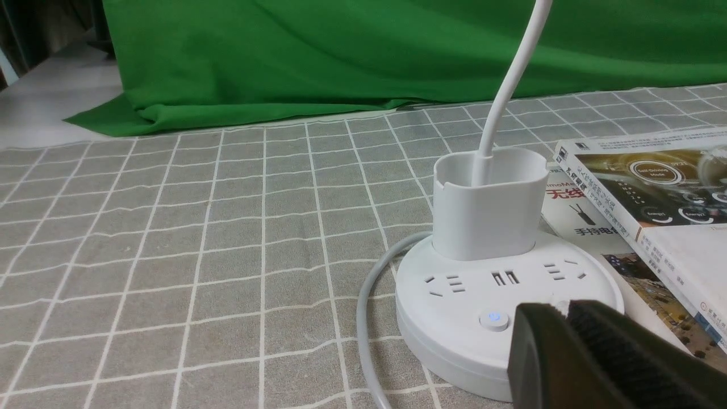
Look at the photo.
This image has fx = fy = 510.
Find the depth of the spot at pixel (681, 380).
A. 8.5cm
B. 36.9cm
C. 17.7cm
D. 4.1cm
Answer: A
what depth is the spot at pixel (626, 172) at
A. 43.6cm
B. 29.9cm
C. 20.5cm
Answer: A
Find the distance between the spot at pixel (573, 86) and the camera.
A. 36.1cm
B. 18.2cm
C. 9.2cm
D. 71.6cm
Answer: D
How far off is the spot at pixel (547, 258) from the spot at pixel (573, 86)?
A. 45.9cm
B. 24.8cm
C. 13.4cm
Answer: A
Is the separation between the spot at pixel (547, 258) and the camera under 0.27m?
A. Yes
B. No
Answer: B
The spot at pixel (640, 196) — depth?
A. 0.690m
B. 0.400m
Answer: B
